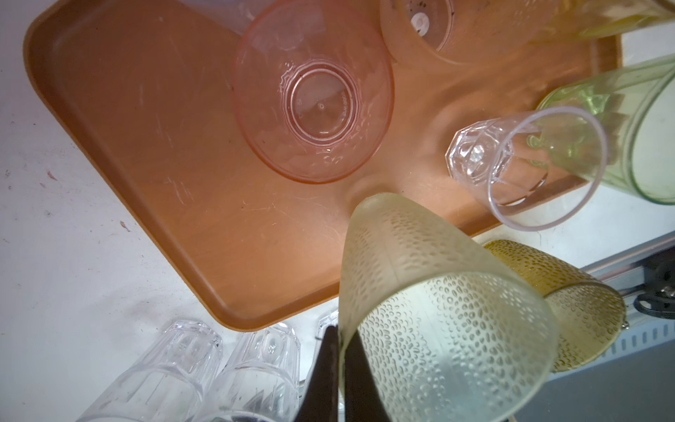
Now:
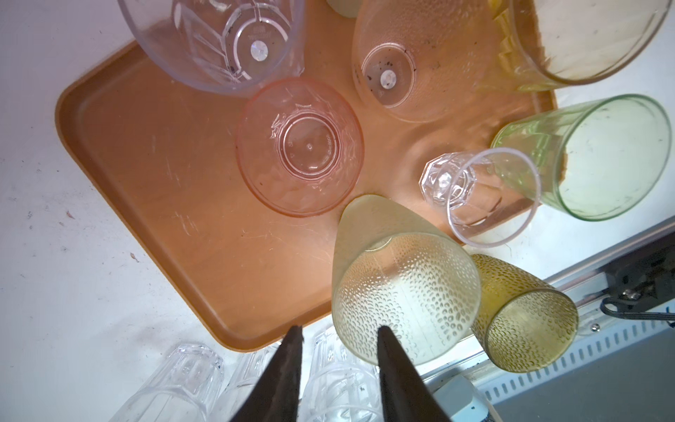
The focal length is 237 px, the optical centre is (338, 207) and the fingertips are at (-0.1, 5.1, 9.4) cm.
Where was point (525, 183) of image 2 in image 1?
[577, 156]
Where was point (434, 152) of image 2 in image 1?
[466, 120]
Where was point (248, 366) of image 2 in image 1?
[248, 346]
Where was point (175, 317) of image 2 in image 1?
[171, 292]
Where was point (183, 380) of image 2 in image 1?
[180, 356]
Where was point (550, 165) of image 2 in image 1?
[622, 134]
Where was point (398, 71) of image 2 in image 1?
[432, 15]
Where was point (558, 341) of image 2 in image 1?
[595, 340]
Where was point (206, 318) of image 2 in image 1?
[203, 295]
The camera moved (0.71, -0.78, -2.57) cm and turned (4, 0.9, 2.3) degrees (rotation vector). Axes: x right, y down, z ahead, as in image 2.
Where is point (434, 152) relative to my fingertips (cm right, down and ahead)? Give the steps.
In image 1: (466, 120)
Lens distortion: small
Corrected for the turn = (466, 120) rotated by (-4, -0.9, -2.3) degrees = (455, 134)
Parallax in x = 455 − 434 = 21 px
Pixels from centre = 455 − 338 = 117 px
Depth = (focal length × move right − pixels from centre × move ahead) ÷ parallax = (237 × 0.71 − 117 × (-2.57)) ÷ 21 = (168.27 − (-300.69)) ÷ 21 = 468.96 ÷ 21 = 22.3 cm
Right of the camera ≈ 9.0 cm
Down from the camera ≈ -4.9 cm
Offset = (right, down, depth) − fingertips = (9.0, -4.9, 22.3) − (-0.1, 5.1, 9.4) = (9.1, -10.0, 12.9) cm
Between the fingers? no
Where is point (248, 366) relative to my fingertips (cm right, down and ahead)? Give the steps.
In image 1: (248, 346)
Lens distortion: small
Corrected for the turn = (248, 346) rotated by (-4, -0.9, -2.3) degrees = (246, 374)
Parallax in y = 374 − 366 = 8 px, too small to triangulate
Estimated depth ≈ 23.6 cm
Right of the camera ≈ -9.0 cm
Down from the camera ≈ 14.8 cm
Offset = (right, down, depth) − fingertips = (-9.0, 14.8, 23.6) − (-0.1, 5.1, 9.4) = (-8.9, 9.7, 14.2) cm
Between the fingers? no
